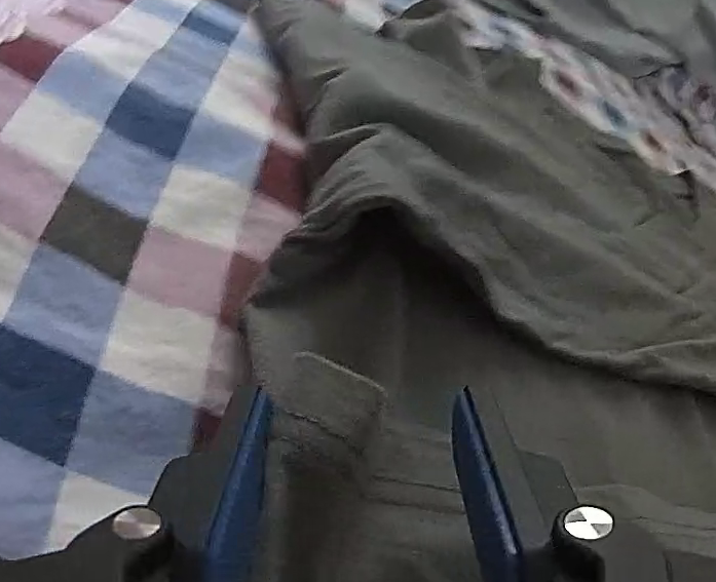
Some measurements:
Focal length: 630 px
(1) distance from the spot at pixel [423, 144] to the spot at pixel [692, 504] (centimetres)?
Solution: roughly 17.1 cm
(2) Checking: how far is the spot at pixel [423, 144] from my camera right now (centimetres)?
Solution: Its depth is about 23.8 cm.
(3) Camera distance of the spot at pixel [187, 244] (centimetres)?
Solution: I'd say 16.4 cm.
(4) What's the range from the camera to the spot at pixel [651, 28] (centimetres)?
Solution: About 64.5 cm.
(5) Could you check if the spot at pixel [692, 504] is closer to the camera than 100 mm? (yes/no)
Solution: No
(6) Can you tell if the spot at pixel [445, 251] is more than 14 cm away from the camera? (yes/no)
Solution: Yes
